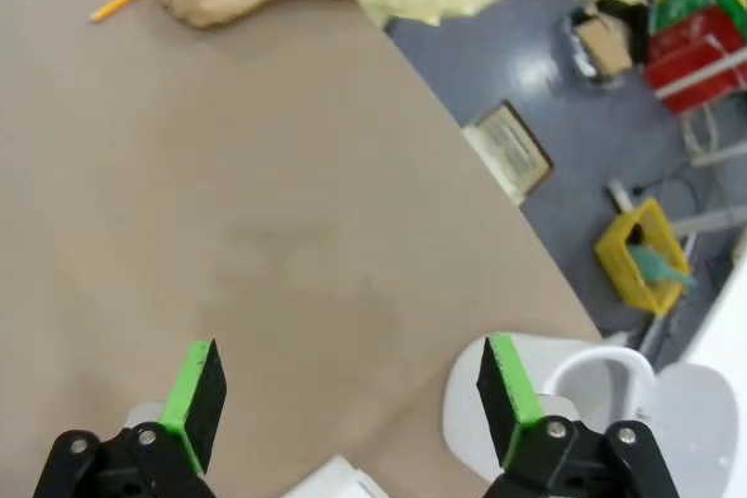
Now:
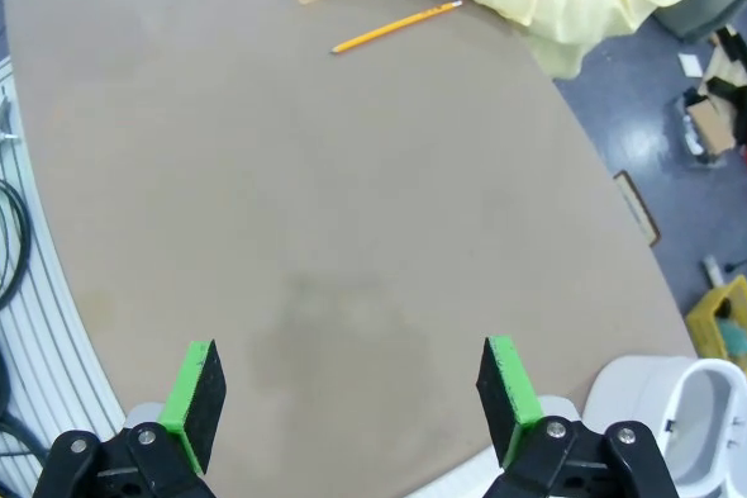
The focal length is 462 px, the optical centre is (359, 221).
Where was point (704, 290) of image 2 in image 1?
[612, 217]
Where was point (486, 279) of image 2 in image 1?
[286, 267]
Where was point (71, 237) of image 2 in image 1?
out of view
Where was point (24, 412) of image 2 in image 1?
out of view
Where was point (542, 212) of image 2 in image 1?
[354, 172]
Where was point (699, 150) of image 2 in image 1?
[592, 71]
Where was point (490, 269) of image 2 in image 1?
[290, 254]
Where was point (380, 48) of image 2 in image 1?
[142, 5]
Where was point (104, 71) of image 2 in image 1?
out of view
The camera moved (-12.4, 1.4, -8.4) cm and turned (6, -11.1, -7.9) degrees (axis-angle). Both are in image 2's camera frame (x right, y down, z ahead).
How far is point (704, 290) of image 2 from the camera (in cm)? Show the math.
Same point in image 1: (612, 217)
Lens distortion: too large to triangulate
Depth by eye ≈ 144.0 cm
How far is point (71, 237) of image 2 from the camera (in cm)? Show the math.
Same point in image 1: out of view, so can't triangulate
Depth by eye ≈ 42.8 cm
